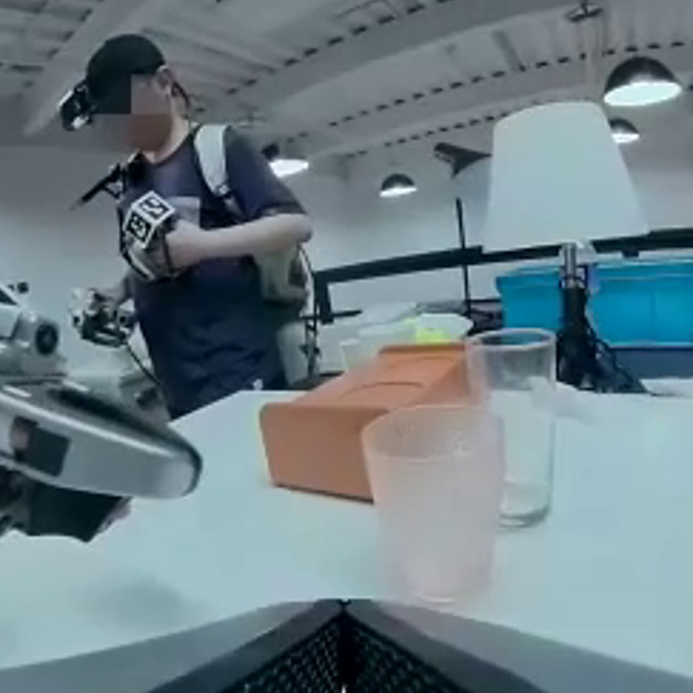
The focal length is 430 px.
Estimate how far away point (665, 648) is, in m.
0.162
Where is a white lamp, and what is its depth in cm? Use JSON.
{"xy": [560, 181], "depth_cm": 43.8}
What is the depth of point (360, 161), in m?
5.151
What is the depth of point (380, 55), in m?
3.088
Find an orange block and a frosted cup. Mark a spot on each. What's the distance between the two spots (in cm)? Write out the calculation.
Orange block: at (309, 434), depth: about 36.4 cm
Frosted cup: at (434, 460), depth: about 20.2 cm
Difference across the image: about 7.2 cm
Depth difference = 36.4 - 20.2 = 16.2 cm
Straight-line distance = sqrt(difference across the image^2 + depth difference^2) = sqrt(7.2^2 + 16.2^2) = 17.7 cm
